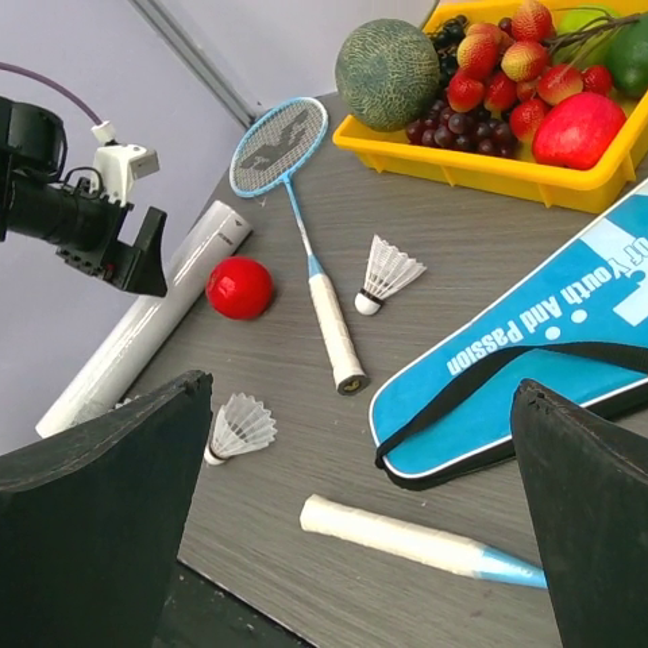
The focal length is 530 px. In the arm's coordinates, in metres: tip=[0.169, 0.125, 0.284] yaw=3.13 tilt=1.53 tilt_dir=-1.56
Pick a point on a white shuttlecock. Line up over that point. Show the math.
White shuttlecock: pixel (390, 269)
Spot straight below the gripper: (590, 569)
Gap right in the image ≈ -0.115 m
Gap up in the image ≈ 0.284 m
Image right, in the arm's axes = (cos(yaw), sin(yaw)) = (cos(3.13), sin(3.13)) = (-1.000, 0.012)
Image up, in the arm's axes = (-sin(yaw), cos(yaw)) = (-0.012, -1.000)
Move = gap right × image right + gap up × image up = -0.115 × (-1.000, 0.012) + 0.284 × (-0.012, -1.000) = (0.112, -0.285) m
Target = tip + move = (0.169, 0.125) + (0.112, -0.285) = (0.281, -0.160) m
Distance to move = √(0.112² + (-0.285)²) = 0.306 m
Lined up before the move (within 0.02 m)? 0.306 ≥ 0.02, so no
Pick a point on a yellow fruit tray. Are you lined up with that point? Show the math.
Yellow fruit tray: pixel (591, 189)
Spot straight below the gripper: (590, 569)
Gap right in the image ≈ 0.079 m
Gap up in the image ≈ 0.284 m
Image right, in the arm's axes = (cos(yaw), sin(yaw)) = (cos(3.13), sin(3.13)) = (-1.000, 0.012)
Image up, in the arm's axes = (-sin(yaw), cos(yaw)) = (-0.012, -1.000)
Move = gap right × image right + gap up × image up = 0.079 × (-1.000, 0.012) + 0.284 × (-0.012, -1.000) = (-0.082, -0.283) m
Target = tip + move = (0.169, 0.125) + (-0.082, -0.283) = (0.087, -0.158) m
Distance to move = √((-0.082)² + (-0.283)²) = 0.295 m
Lined up (within 0.02 m)? 0.295 ≥ 0.02, so no
